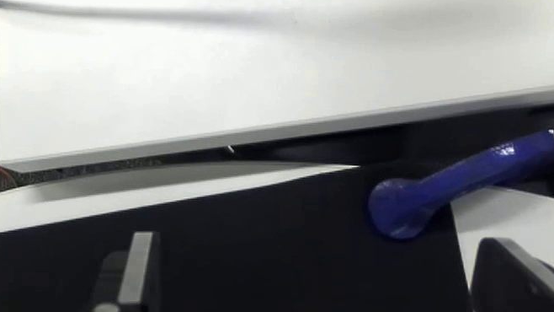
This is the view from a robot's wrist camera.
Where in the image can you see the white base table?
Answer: (177,66)
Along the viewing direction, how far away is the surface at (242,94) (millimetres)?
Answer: 289 mm
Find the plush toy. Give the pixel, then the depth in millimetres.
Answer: not in frame
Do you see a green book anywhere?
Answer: no
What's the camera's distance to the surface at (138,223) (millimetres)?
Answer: 309 mm
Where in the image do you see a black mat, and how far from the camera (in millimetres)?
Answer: (260,287), 293 mm
